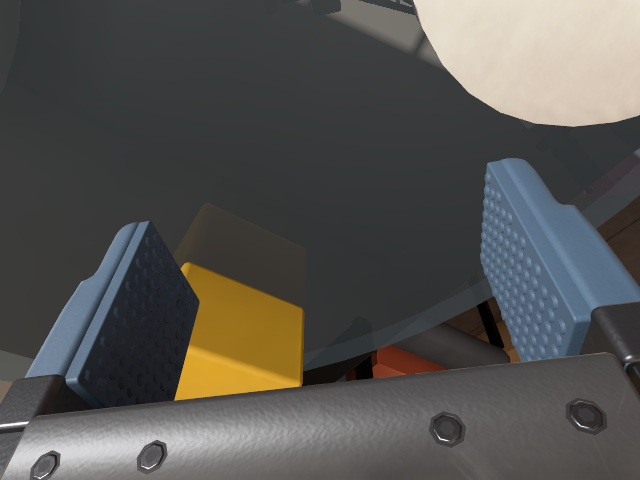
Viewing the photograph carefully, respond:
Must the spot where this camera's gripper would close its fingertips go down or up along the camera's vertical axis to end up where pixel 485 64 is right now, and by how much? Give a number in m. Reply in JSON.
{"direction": "up", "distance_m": 0.107}

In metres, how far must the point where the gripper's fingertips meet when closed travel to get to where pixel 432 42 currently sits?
0.18

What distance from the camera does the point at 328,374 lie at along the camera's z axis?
2.035 feet

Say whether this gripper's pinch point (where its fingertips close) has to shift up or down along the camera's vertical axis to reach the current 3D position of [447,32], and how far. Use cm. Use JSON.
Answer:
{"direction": "up", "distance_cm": 12.1}

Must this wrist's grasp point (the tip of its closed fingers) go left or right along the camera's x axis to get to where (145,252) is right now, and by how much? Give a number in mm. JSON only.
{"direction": "left", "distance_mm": 50}

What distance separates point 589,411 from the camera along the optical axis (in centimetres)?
5.6

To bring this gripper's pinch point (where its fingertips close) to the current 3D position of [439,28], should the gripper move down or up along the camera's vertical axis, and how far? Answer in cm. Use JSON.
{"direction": "up", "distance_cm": 12.3}

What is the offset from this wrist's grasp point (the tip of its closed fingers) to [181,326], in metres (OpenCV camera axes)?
(-0.044, 0.027, 0.002)

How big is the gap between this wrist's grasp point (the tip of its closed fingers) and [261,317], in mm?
280

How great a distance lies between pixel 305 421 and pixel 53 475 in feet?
0.13

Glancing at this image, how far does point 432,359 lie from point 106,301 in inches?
36.22

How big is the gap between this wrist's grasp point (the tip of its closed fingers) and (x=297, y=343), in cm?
28.7

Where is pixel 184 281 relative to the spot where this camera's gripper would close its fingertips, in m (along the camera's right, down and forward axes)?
(-0.045, 0.013, 0.008)

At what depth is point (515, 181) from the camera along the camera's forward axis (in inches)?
4.07

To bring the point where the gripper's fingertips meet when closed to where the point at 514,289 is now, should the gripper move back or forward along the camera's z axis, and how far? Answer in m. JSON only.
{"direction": "back", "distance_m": 0.027}

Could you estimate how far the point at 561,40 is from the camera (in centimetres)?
25.1

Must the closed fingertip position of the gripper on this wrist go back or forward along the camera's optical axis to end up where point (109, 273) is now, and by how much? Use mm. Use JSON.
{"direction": "back", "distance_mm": 22}

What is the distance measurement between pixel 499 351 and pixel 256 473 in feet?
3.36

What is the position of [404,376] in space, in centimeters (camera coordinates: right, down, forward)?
(1.3, 2.1, 6.5)

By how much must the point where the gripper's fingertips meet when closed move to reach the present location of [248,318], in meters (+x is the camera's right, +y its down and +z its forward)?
(-0.066, 0.071, 0.255)
